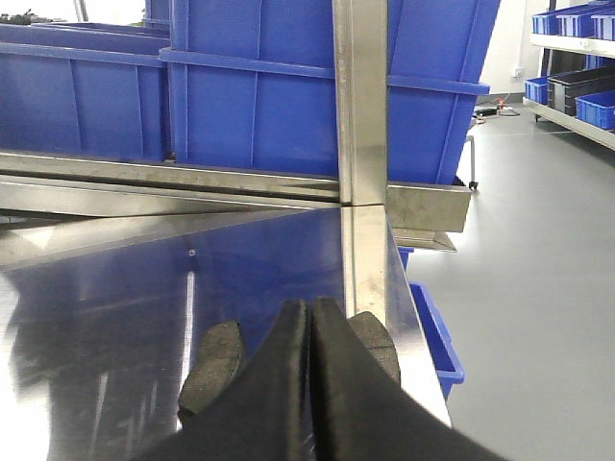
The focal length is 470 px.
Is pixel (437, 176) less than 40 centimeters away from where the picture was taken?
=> no
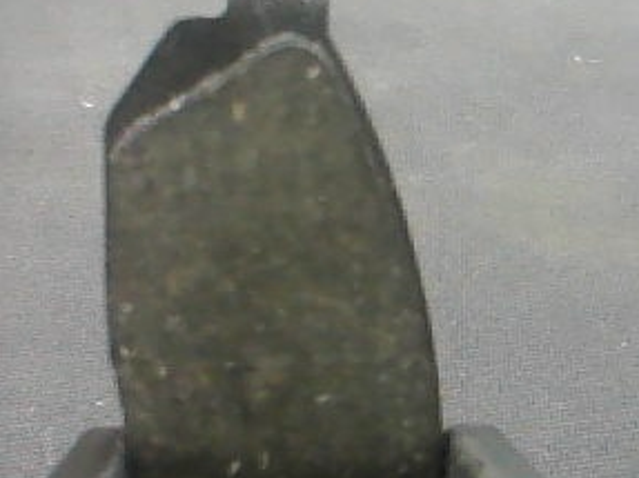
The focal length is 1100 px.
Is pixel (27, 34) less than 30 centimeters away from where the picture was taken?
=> no
